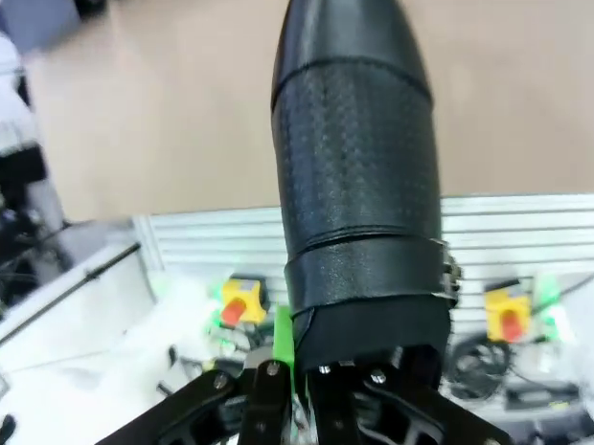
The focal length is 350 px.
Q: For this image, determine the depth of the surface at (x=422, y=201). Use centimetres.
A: 11.5
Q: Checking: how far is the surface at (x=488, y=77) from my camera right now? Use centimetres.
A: 30.7
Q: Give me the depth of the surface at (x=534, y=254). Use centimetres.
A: 48.4
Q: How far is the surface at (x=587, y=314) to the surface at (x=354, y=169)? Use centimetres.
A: 55.1
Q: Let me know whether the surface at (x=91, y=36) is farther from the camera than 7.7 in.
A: Yes.
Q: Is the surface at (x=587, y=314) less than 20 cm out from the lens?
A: No.
